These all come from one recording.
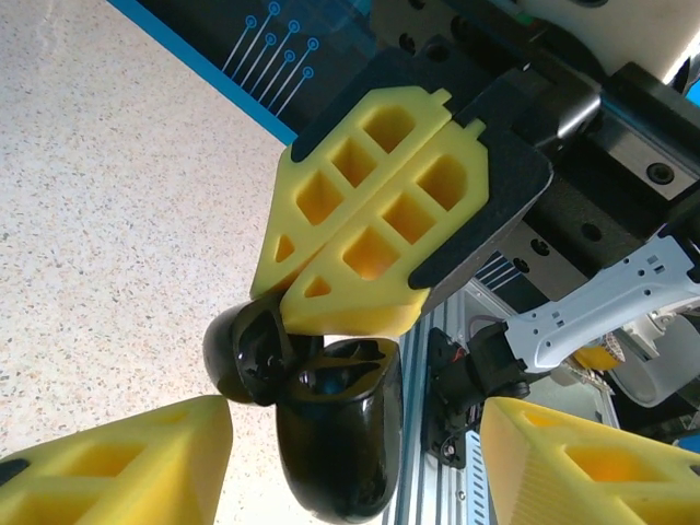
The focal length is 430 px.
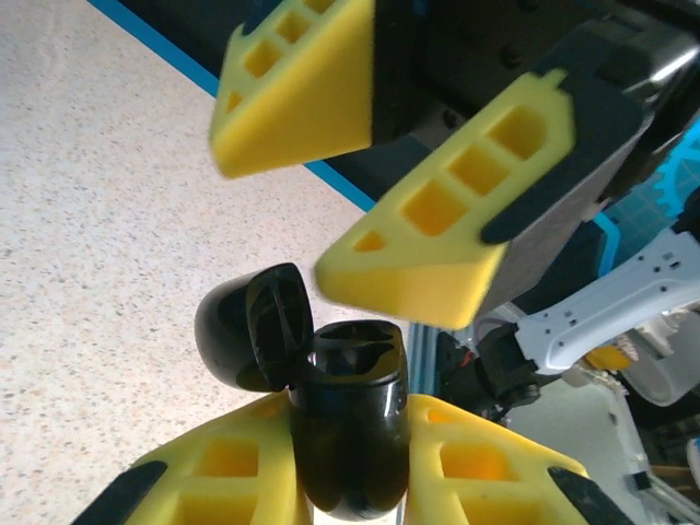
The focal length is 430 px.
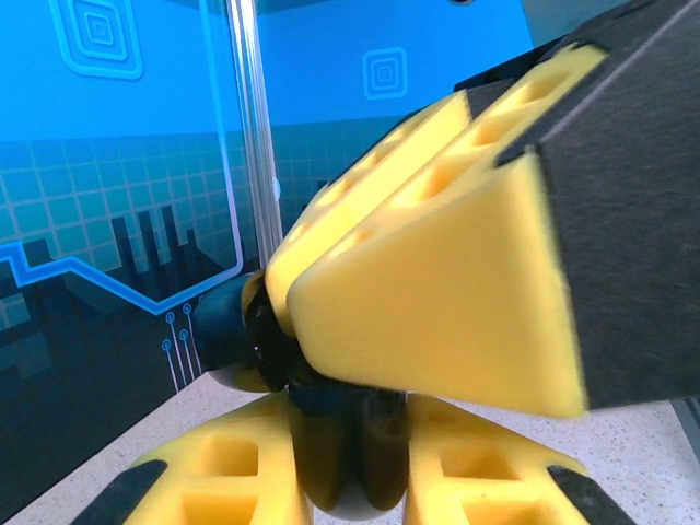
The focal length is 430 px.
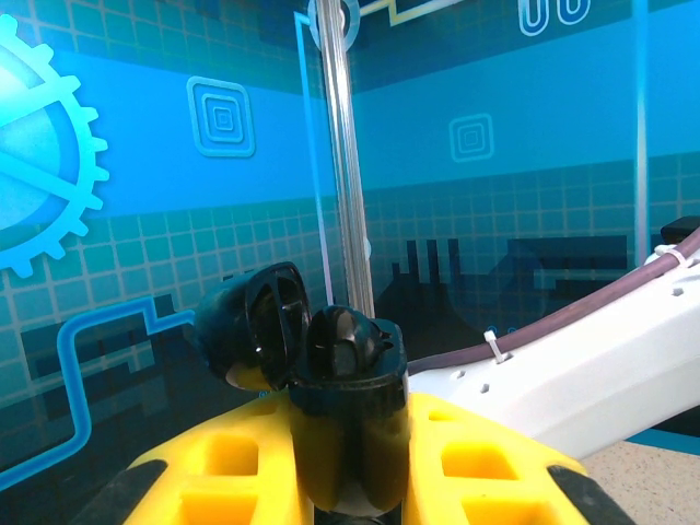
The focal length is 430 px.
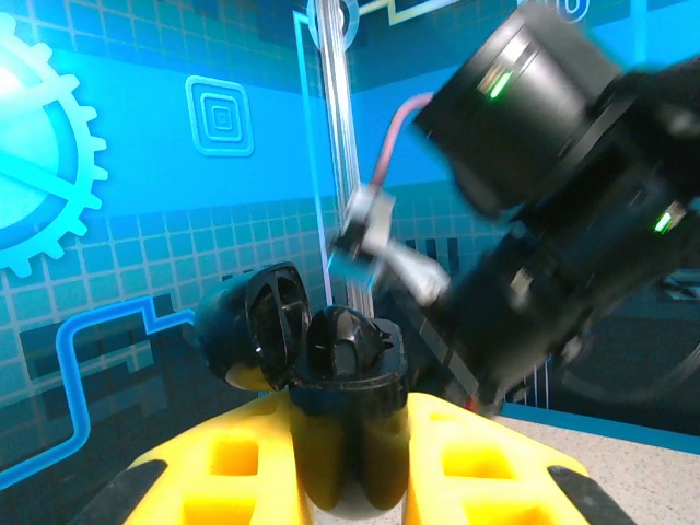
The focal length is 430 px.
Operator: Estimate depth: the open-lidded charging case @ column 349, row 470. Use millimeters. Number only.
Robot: 73
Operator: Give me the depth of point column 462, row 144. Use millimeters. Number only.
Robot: 168
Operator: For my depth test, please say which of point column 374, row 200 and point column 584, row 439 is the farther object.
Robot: point column 584, row 439
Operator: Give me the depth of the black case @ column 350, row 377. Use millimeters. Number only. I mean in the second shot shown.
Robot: 66
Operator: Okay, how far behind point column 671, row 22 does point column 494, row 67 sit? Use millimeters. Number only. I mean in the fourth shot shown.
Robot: 132
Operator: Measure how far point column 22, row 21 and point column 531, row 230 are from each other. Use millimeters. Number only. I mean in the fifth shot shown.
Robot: 554
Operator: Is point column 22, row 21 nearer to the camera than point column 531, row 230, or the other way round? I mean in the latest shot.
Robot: point column 531, row 230
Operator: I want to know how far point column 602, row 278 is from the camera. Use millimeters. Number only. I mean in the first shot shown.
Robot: 420
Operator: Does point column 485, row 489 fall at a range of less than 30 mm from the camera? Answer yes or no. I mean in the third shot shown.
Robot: no
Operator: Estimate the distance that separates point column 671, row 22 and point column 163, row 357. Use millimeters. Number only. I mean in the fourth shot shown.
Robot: 801
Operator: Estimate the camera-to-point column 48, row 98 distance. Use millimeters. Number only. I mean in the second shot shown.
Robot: 456
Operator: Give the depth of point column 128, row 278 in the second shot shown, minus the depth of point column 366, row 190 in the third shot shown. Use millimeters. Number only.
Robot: 311
